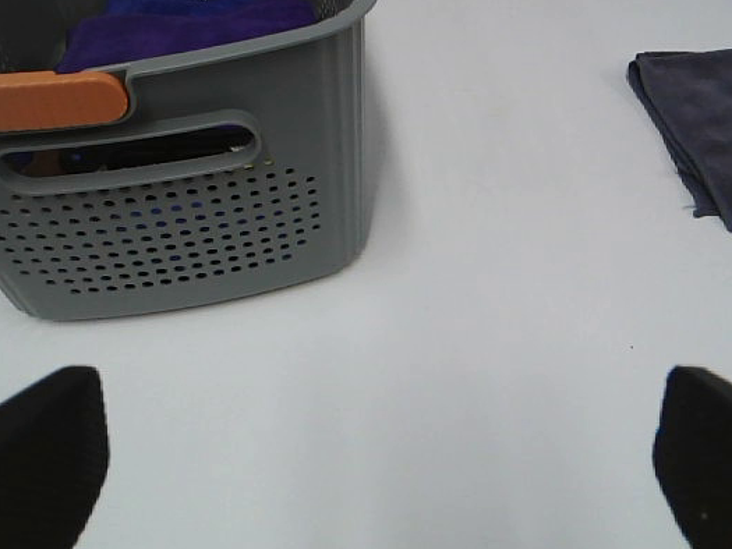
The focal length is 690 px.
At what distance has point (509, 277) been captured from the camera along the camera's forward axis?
0.434m

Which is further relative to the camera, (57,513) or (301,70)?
(301,70)

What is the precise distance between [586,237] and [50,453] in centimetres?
40.0

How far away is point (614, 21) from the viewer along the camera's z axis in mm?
597

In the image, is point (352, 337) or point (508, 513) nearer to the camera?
point (508, 513)

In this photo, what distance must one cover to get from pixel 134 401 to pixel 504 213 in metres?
0.261

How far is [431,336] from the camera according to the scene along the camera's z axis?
412mm

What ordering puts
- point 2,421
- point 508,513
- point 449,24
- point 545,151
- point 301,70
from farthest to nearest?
point 449,24 > point 545,151 > point 508,513 > point 301,70 > point 2,421

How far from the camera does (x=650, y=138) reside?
0.506 m

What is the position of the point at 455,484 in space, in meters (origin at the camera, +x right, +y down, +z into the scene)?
(0.046, 0.107, 0.360)

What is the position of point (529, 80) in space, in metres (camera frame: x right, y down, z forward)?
(0.134, -0.159, 0.553)

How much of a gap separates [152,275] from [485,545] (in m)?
0.226

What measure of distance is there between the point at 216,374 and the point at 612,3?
483mm

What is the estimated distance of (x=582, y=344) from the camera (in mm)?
404

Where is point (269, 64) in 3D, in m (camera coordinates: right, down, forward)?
(-0.040, -0.088, 0.286)

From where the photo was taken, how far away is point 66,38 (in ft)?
1.860

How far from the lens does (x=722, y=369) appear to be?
382mm

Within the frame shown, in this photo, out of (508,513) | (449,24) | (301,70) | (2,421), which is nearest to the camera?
(2,421)

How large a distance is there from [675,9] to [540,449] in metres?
0.450

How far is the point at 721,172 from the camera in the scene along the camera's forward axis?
472mm

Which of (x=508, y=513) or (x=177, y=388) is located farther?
(x=177, y=388)

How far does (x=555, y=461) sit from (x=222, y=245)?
8.35 inches

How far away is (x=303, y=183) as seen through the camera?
357 mm
